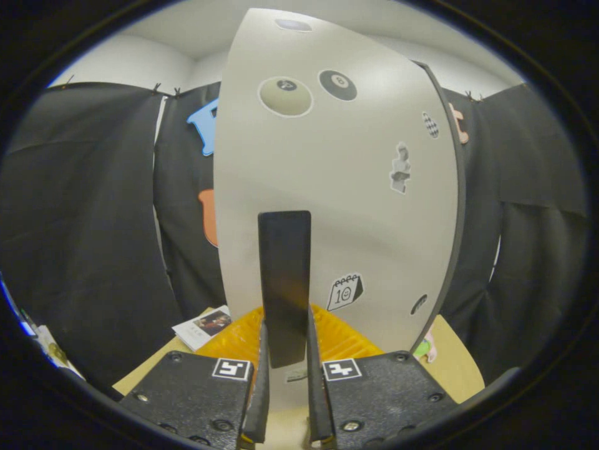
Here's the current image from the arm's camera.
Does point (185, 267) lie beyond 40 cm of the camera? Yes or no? yes
